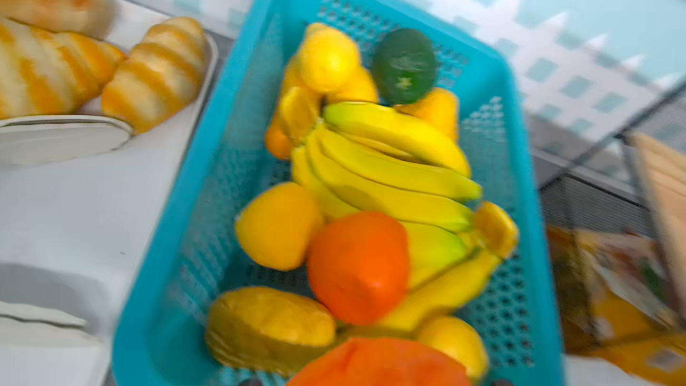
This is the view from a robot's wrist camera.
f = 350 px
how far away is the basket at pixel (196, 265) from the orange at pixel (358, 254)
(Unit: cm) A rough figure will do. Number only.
10
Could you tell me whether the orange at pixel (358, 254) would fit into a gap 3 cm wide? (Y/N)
N.
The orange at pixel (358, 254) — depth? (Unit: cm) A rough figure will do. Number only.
23
